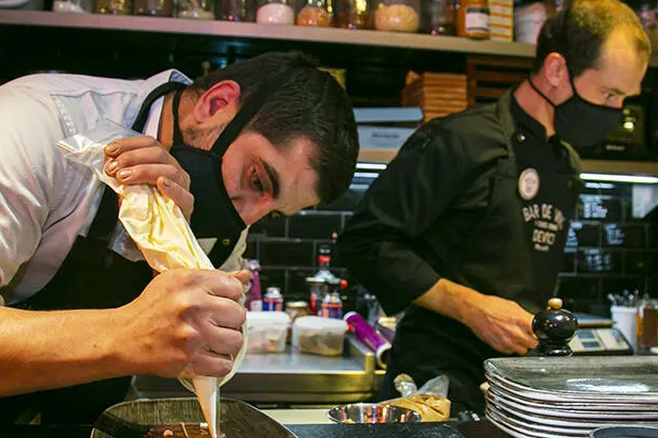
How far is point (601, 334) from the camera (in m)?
2.72
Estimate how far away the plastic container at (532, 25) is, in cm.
293.4
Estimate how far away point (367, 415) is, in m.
1.33
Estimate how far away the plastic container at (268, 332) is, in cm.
273.6
